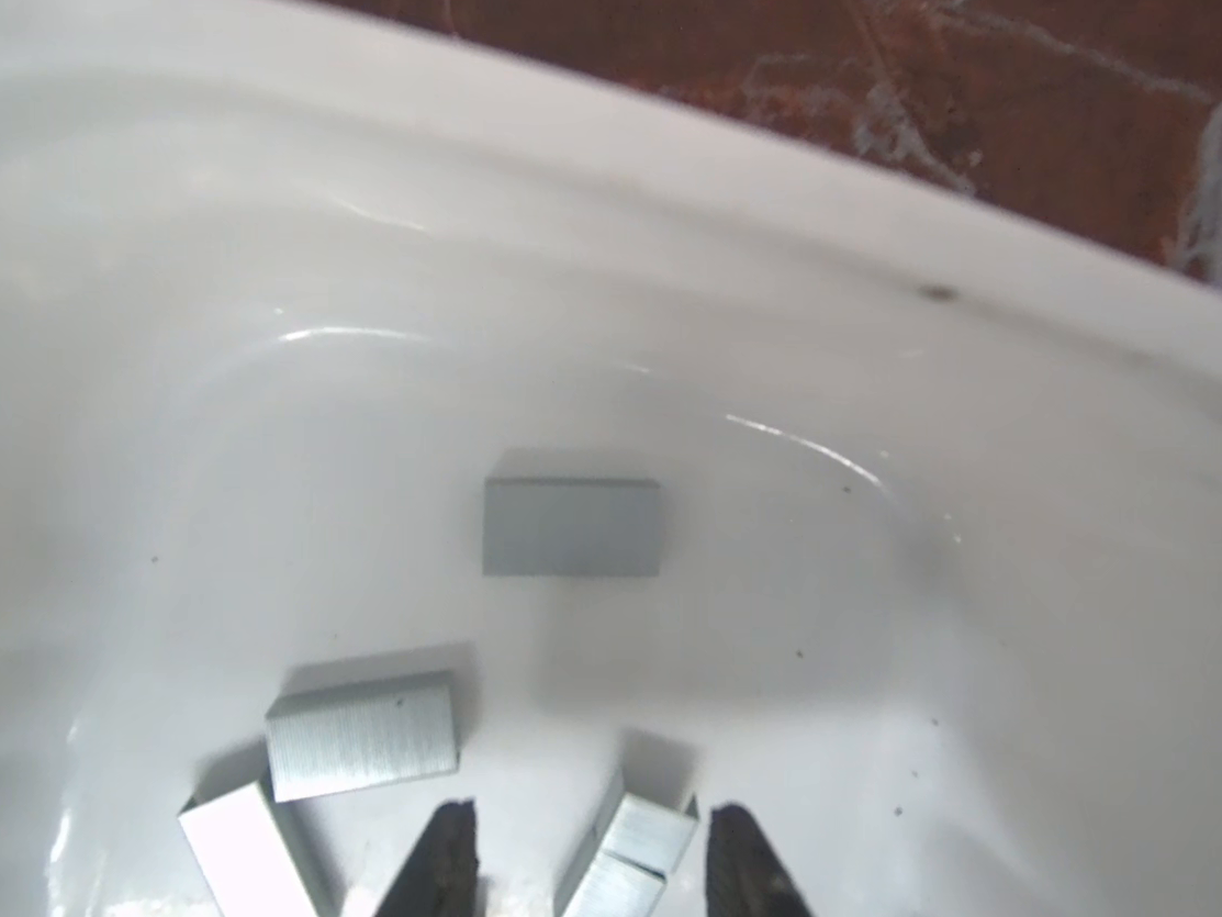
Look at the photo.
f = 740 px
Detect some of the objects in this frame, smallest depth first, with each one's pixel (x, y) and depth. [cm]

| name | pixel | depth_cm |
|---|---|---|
| silver metal block | [327, 741] | 10.9 |
| silver metal block | [534, 526] | 11.1 |
| silver metal block | [649, 835] | 11.6 |

